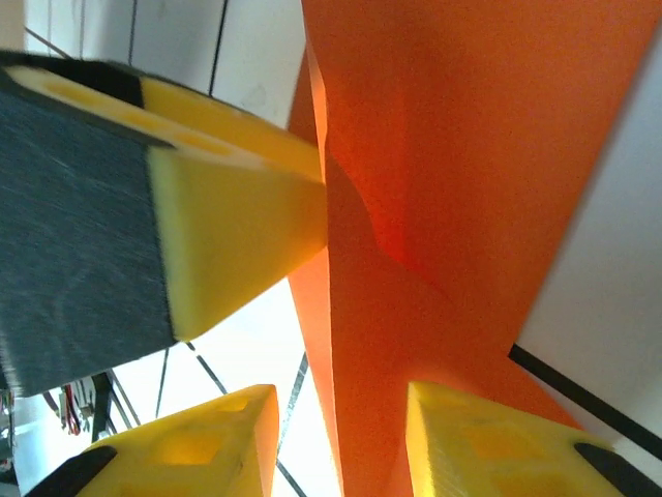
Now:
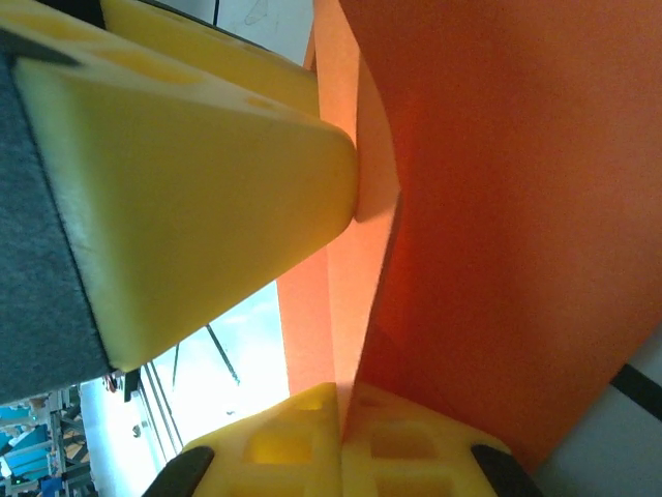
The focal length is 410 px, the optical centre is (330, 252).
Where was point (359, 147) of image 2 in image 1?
moved
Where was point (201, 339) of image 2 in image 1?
[192, 372]
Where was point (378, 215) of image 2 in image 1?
moved
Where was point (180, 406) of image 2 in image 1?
hidden
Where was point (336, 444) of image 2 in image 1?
on the gripper
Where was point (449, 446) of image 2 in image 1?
on the gripper
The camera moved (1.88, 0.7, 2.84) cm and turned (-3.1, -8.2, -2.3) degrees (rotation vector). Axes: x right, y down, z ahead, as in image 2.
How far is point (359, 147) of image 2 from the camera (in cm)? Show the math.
In image 1: it moved, so can't triangulate
Depth by eye ≈ 6.3 cm
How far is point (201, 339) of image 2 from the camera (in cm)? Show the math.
In image 1: (192, 372)
Lens distortion: small
Corrected for the turn = (192, 372) rotated by (3.1, 8.2, 2.3) degrees = (252, 340)
Parallax in x = 252 - 201 = 51 px
Pixels from centre = 252 - 330 = -78 px
Depth = (focal length · move right - pixels from centre · move ahead) / parallax = (410 · 1.88 - (-78) · 2.84) / 51 = (770.8 - (-221.52)) / 51 = 992.32 / 51 = 19.5 cm
